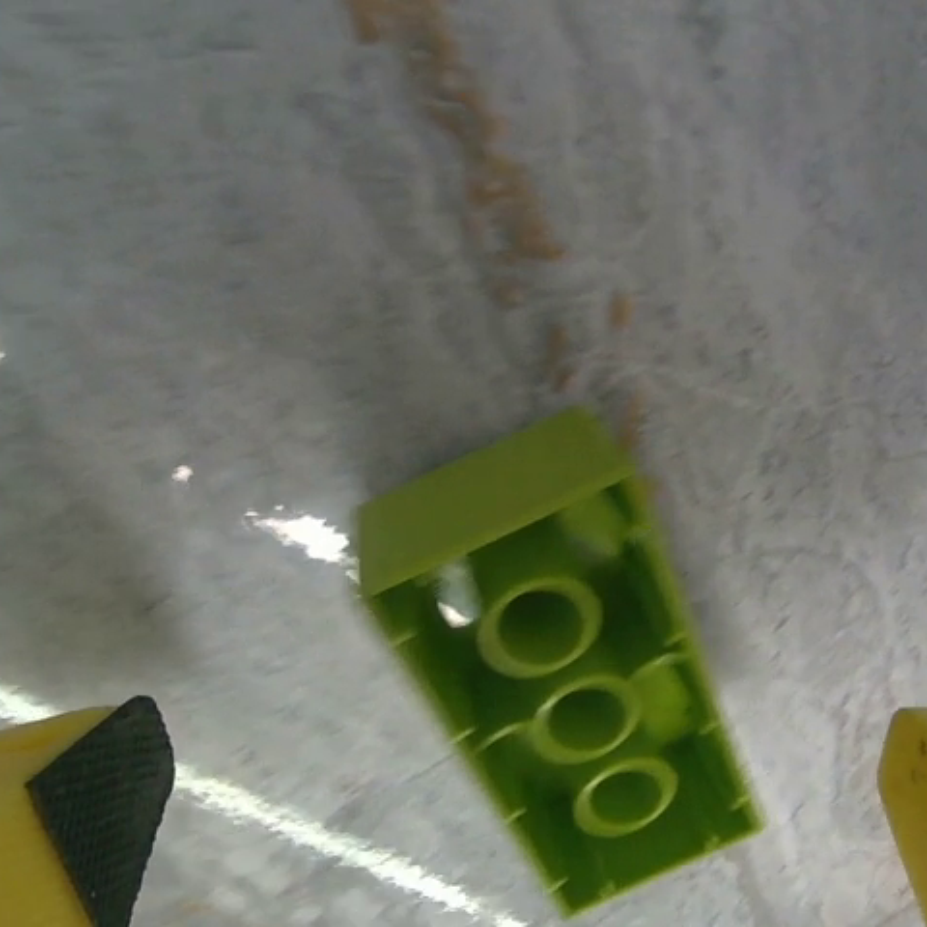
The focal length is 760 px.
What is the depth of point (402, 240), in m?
0.085
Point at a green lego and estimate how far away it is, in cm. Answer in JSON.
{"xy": [520, 588], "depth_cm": 8.2}
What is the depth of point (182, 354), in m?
0.086
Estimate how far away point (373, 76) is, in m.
0.078
